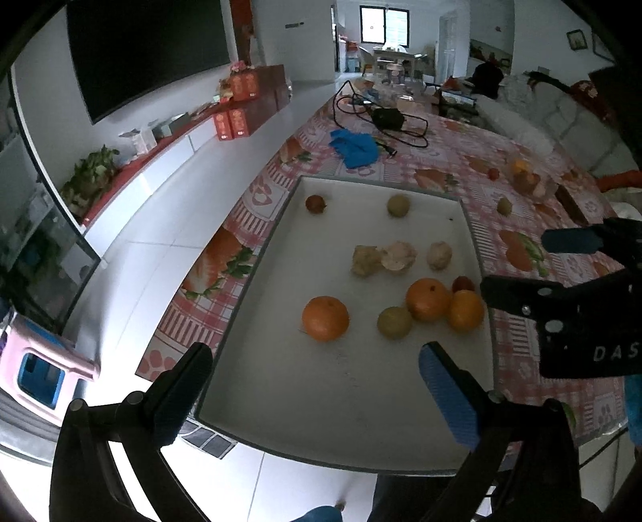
**How far off is the surface at x=198, y=86 from whoever took this picture?
(a) 77cm
(b) 164cm
(c) 112cm
(d) 52cm**
(b) 164cm

**Roughly how far is the surface at x=171, y=451 from the surface at x=183, y=82 in the actual scene?
(a) 150cm
(b) 419cm
(c) 251cm**
(c) 251cm

**Out of the surface at x=393, y=310 and the surface at x=330, y=184, which one is the farther away?
(a) the surface at x=330, y=184
(b) the surface at x=393, y=310**
(a) the surface at x=330, y=184

**Guess how far the surface at x=385, y=231 is from the lens.
(a) 53cm
(b) 27cm
(c) 14cm**
(b) 27cm

**i need the depth for the surface at x=346, y=187
(a) 29cm
(b) 53cm**
(a) 29cm

**From the camera's point of view, is the surface at x=171, y=451 or the surface at x=183, y=82 farther away?
(a) the surface at x=171, y=451
(b) the surface at x=183, y=82**
(b) the surface at x=183, y=82

